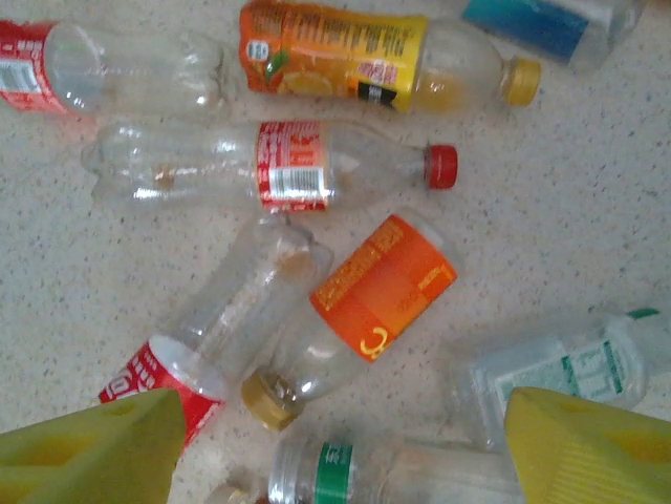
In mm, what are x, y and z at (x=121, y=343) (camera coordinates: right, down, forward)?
(-160, 65, 301)

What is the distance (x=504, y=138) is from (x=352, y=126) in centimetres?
12.4

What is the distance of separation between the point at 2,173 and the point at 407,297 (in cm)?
33.6

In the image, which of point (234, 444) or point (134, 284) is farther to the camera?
point (134, 284)

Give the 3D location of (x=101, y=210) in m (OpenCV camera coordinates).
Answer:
(-0.184, -0.036, 0.318)

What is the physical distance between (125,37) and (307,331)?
0.250 metres

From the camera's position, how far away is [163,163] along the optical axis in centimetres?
27.0

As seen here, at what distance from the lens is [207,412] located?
0.246 meters

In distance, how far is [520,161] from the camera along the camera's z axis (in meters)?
0.304

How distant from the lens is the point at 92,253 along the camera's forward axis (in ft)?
1.028

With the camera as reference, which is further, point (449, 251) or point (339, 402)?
point (339, 402)

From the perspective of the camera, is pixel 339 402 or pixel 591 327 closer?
pixel 591 327

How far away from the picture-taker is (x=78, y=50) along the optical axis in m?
0.293

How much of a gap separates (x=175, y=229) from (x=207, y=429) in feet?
0.487

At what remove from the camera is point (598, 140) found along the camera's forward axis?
0.992 feet

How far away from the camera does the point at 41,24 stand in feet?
0.916

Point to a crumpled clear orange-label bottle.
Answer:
(382, 286)

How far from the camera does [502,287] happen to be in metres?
0.291
